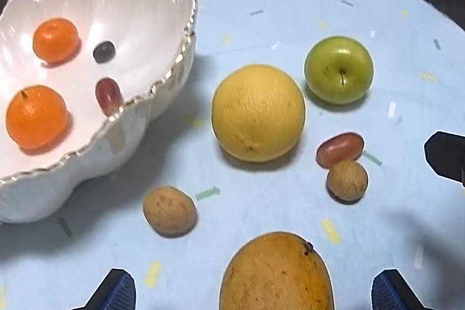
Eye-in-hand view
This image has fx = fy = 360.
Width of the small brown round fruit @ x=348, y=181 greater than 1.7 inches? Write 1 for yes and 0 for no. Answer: 0
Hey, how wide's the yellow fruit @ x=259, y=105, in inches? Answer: 2.0
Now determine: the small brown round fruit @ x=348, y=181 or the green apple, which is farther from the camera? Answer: green apple
